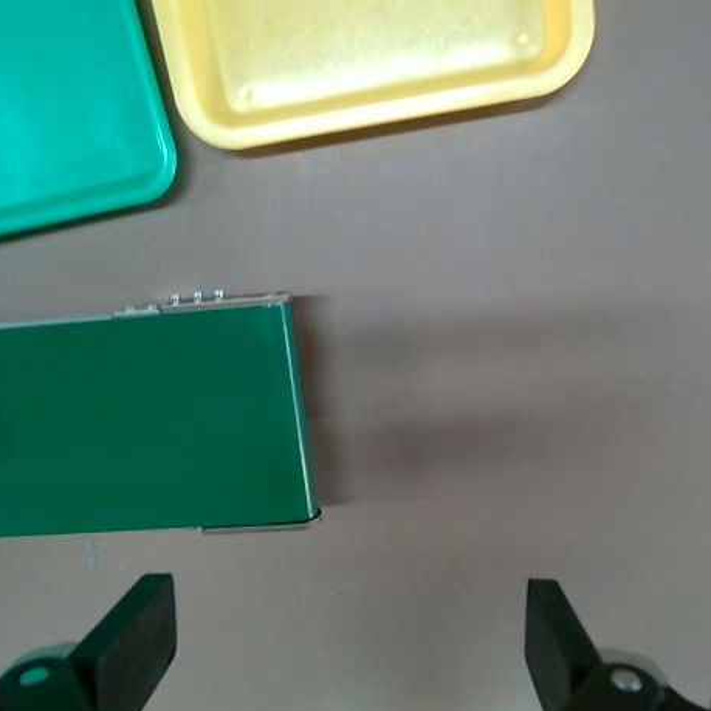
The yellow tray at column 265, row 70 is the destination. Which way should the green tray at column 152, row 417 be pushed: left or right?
Right.
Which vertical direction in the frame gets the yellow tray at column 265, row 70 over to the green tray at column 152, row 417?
Down.
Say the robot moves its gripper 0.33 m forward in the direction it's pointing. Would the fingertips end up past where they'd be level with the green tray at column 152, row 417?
Yes.
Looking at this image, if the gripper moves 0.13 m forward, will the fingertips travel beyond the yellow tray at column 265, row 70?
No.
